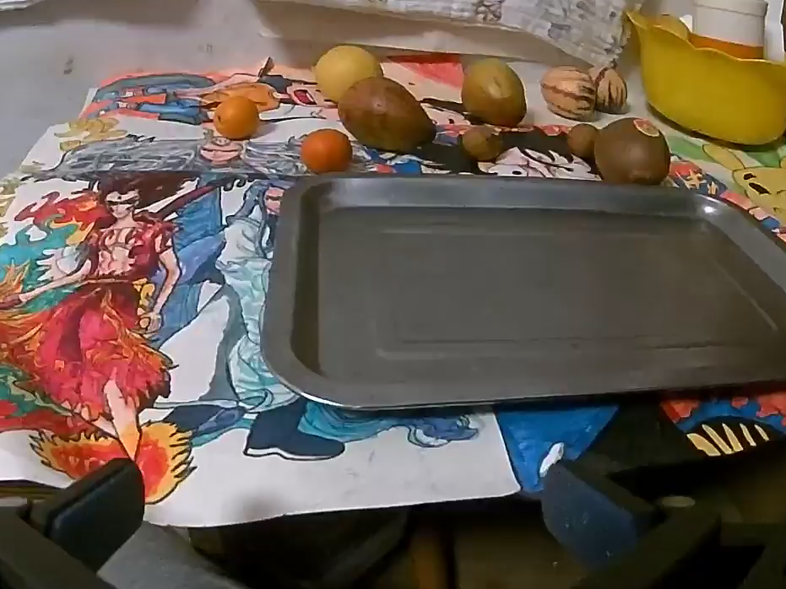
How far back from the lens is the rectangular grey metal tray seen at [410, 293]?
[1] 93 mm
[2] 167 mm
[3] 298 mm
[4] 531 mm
3
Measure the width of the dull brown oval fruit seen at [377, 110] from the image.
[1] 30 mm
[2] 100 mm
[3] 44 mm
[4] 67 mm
4
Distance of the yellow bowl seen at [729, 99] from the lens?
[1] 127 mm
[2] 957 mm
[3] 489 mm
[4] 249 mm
3
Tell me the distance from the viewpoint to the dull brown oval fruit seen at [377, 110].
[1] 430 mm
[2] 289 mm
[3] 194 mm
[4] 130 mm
1
